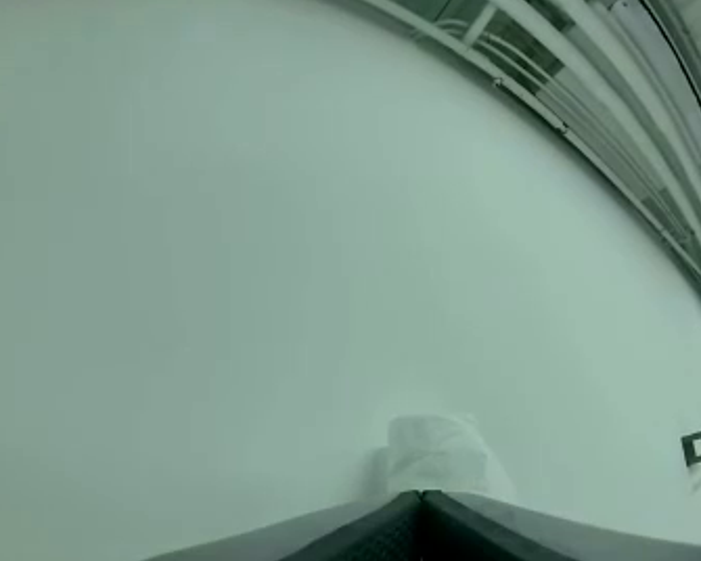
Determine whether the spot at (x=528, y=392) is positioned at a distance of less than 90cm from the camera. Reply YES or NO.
YES

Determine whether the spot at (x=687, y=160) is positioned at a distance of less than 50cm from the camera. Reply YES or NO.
NO

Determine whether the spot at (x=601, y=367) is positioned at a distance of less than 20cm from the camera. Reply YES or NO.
NO

